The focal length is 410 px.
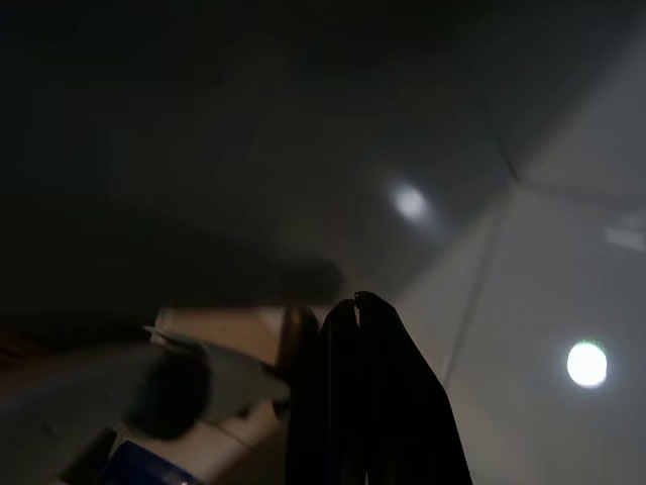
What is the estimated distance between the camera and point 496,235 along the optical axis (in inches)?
24.85

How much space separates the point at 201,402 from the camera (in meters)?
0.433

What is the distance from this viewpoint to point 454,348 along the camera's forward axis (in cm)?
63.6

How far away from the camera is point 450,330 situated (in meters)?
0.641
